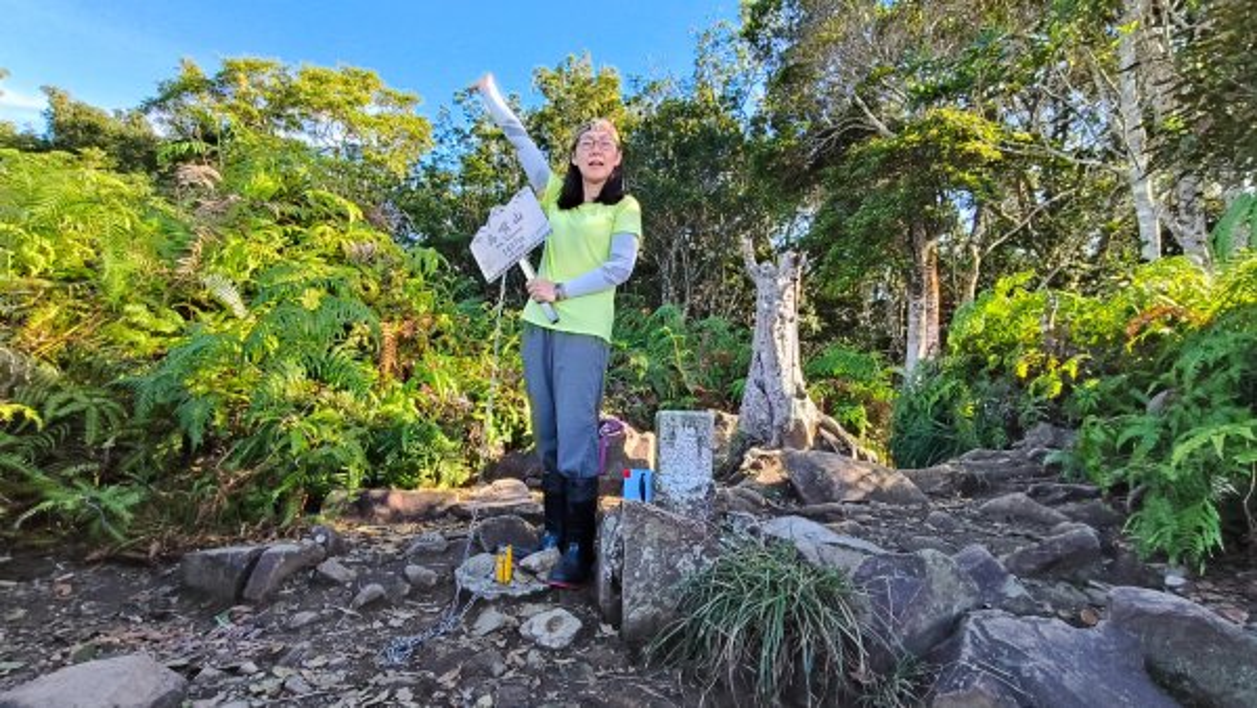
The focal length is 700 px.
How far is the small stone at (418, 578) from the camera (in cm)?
267.0
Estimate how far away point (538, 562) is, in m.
2.600
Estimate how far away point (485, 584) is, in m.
2.510
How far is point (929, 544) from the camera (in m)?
2.879
